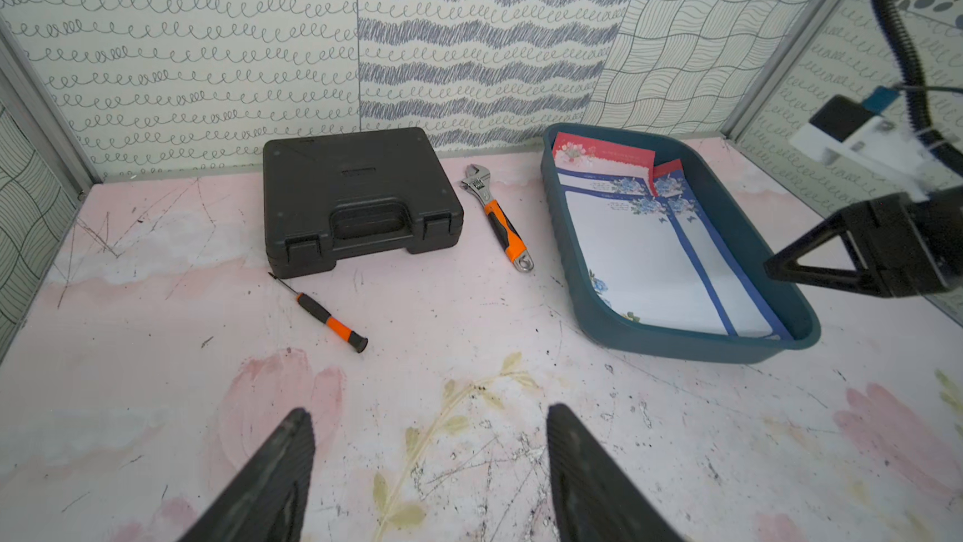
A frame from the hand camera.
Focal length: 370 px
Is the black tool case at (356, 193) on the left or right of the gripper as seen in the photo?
Left
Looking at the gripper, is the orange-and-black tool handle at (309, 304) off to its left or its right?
Left
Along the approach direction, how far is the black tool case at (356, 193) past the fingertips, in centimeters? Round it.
Roughly 35 centimeters
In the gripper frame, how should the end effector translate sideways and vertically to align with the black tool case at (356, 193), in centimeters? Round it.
Left: 9 centimeters, down: 9 centimeters
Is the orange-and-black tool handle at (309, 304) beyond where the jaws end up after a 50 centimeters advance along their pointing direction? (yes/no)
No
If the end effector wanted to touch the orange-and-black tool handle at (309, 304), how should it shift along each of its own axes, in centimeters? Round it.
Left: 13 centimeters, down: 17 centimeters, forward: 26 centimeters
